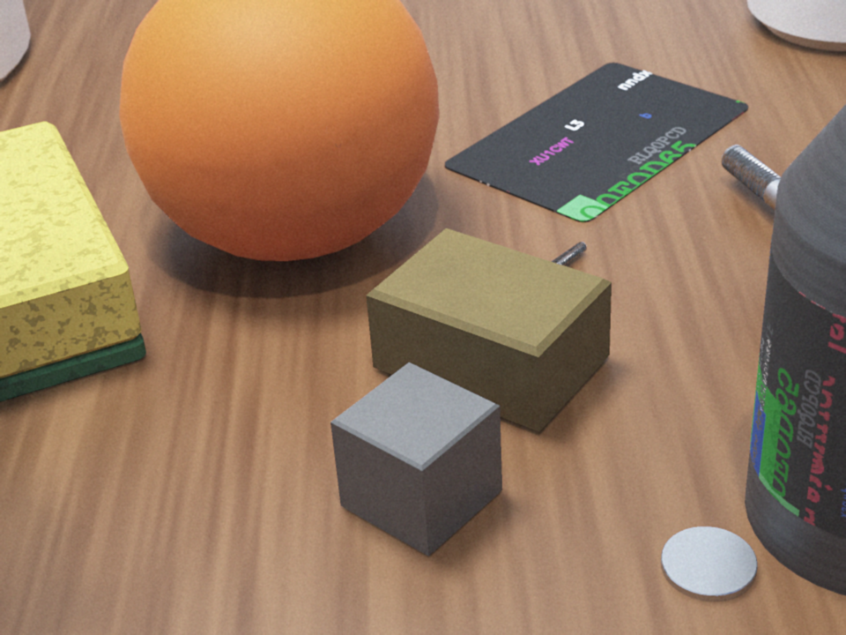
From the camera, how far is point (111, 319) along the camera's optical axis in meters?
0.340

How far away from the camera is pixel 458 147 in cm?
42.9

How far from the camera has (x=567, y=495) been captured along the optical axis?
30.3cm

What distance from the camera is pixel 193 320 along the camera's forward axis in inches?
14.31

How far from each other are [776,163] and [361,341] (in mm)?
142

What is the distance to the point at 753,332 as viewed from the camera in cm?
34.6

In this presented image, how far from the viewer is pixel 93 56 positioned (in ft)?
1.631

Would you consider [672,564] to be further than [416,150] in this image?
No

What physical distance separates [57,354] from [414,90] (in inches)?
4.29

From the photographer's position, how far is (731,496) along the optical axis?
11.80 inches

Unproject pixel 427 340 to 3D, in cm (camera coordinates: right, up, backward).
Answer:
(0.1, -0.5, -32.4)

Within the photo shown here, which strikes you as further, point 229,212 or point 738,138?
point 738,138

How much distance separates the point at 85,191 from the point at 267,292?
5.4cm

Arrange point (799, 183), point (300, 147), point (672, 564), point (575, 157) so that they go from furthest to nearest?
point (575, 157), point (300, 147), point (672, 564), point (799, 183)

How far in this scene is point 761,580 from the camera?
280 mm

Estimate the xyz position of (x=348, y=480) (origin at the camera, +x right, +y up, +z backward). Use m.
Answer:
(-0.016, -0.034, -0.296)

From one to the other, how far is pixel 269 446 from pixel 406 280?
5.0 centimetres
